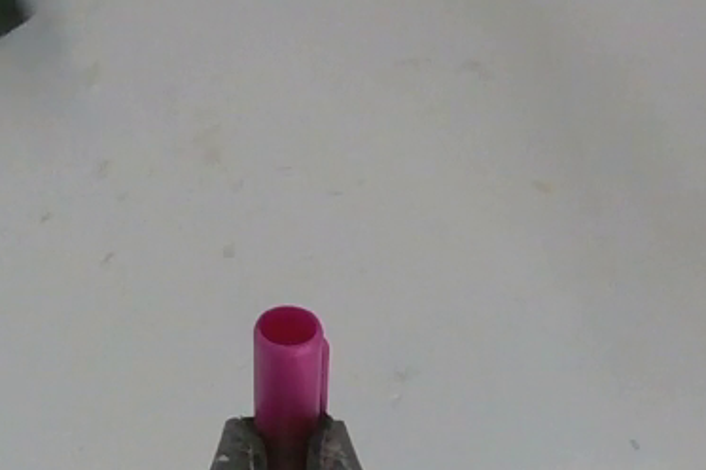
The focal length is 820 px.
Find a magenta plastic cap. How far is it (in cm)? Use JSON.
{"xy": [290, 342], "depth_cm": 12.6}
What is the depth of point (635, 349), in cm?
30.4
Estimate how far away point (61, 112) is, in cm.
22.7
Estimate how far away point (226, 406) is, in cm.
24.6
